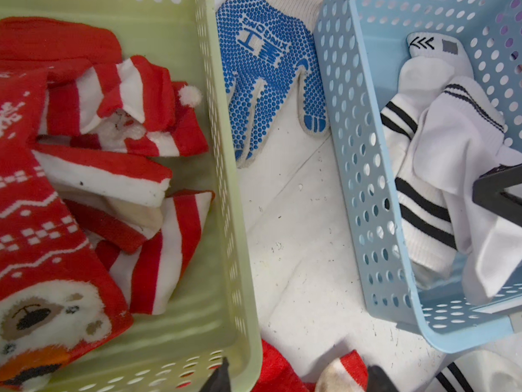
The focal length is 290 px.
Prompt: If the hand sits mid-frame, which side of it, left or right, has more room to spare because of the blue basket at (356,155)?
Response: left

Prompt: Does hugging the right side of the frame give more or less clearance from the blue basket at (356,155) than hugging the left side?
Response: less

